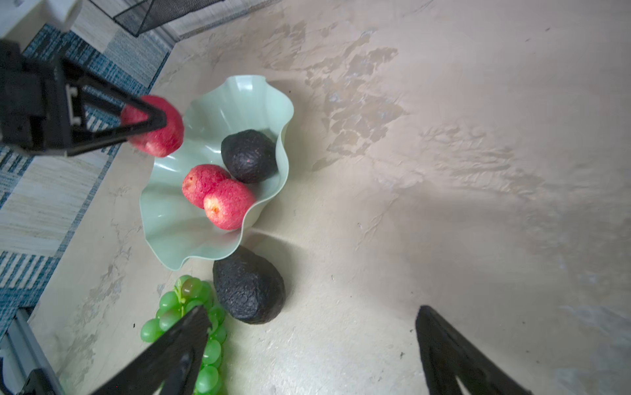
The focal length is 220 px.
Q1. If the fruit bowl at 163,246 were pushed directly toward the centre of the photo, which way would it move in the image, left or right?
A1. Right.

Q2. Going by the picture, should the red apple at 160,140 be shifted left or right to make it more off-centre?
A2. Left.

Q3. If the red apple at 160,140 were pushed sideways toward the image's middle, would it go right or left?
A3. Right.

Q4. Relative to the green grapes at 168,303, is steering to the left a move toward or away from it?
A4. Toward.

